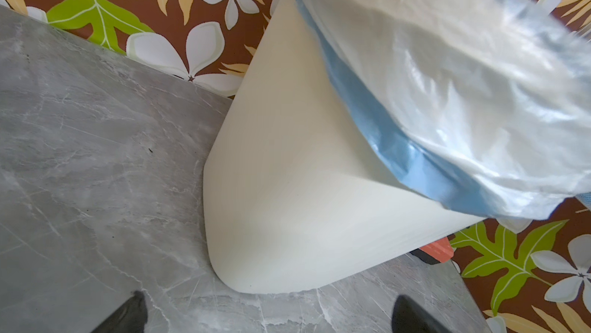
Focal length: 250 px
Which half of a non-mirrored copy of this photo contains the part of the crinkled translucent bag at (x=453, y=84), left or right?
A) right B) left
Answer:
A) right
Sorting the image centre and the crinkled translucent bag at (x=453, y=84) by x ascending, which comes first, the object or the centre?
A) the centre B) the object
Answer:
A) the centre
